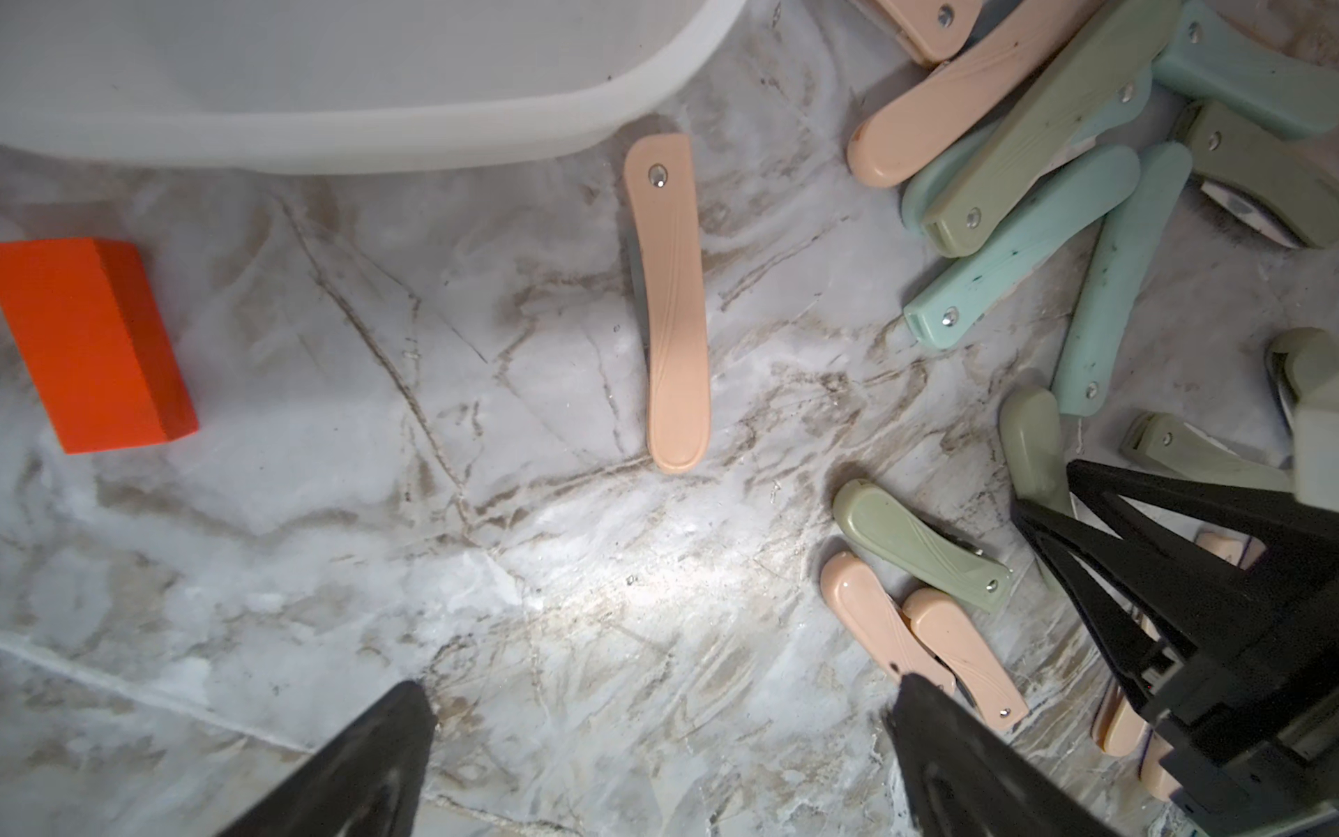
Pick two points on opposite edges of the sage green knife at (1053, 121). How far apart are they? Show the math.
Physical span ≈ 2.0 cm
Opposite edges: (1024, 95), (1070, 137)
Span in the image = √((1070 - 1024)² + (137 - 95)²) = 62 px
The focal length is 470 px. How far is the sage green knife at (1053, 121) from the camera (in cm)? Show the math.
Distance from the camera = focal length × physical span / span in the image = 470 × 2.0 / 62 = 15.2 cm
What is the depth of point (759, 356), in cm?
16.9
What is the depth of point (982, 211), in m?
0.152
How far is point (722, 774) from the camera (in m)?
0.215
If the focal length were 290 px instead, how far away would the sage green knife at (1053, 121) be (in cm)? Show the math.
Distance from the camera = focal length × physical span / span in the image = 290 × 2.0 / 62 = 9.4 cm
